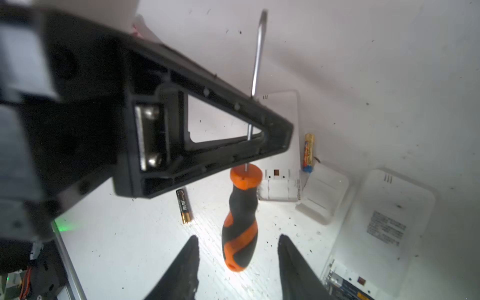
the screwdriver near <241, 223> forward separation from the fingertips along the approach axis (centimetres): 1.4
